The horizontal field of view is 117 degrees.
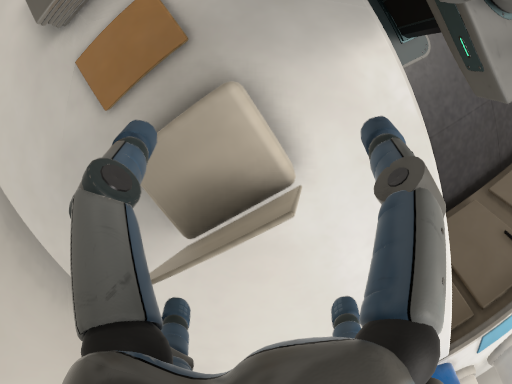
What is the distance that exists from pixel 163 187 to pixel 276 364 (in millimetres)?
264

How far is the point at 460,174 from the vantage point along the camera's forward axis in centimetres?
122.0

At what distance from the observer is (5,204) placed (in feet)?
1.368

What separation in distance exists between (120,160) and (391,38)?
1.050 metres

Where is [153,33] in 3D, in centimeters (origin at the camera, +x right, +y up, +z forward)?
(-11.7, 18.1, 22.9)

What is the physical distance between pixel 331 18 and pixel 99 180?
0.930ft

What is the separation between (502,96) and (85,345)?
0.469 m

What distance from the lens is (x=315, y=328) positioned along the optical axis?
45.0cm

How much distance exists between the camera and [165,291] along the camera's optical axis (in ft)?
1.360

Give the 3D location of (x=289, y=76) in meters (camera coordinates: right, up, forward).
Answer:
(0.038, 0.130, 0.259)

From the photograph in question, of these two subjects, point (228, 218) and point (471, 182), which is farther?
point (471, 182)

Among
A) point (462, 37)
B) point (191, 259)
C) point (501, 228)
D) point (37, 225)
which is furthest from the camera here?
point (501, 228)

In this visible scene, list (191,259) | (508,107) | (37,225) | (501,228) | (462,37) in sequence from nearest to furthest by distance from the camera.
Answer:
1. (191,259)
2. (462,37)
3. (37,225)
4. (501,228)
5. (508,107)

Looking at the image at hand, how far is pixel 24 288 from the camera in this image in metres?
0.381

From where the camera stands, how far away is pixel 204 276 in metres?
0.391

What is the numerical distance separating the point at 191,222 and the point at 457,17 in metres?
0.448

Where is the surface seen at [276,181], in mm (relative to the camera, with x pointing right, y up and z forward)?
(21, 11, 261)

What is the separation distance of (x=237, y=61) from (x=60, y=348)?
2.301 feet

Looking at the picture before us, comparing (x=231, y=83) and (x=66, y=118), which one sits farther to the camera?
(x=66, y=118)

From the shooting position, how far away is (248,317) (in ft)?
1.430

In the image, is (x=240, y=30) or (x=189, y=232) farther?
(x=189, y=232)

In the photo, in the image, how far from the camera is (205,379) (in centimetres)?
3.7

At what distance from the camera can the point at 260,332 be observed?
1.504 feet
